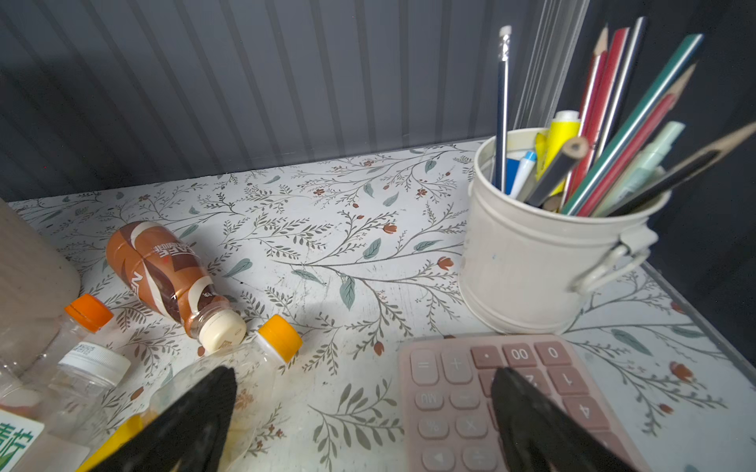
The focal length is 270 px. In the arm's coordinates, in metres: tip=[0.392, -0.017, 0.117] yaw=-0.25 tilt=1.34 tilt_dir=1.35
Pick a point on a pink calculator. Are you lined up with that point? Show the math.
Pink calculator: at (447, 369)
Where the gripper would land, going straight down: (380, 459)
Gap right in the picture: about 0.048 m
Gap up in the picture: about 0.039 m
Picture right, in the arm's axes = (cos(yaw), sin(yaw)) = (cos(-0.25), sin(-0.25)) = (0.969, -0.247)
Picture up, in the arm's axes = (-sin(yaw), cos(yaw)) = (0.247, 0.969)
Move = gap right * picture right + gap up * picture up = 0.048 * (0.969, -0.247) + 0.039 * (0.247, 0.969) = (0.056, 0.026) m
Goal = tip + move = (0.392, -0.017) + (0.056, 0.026) = (0.448, 0.009) m
Distance to move = sqrt(0.056^2 + 0.026^2) = 0.062 m
Lined up (within 0.02 m)? 0.062 >= 0.02, so no
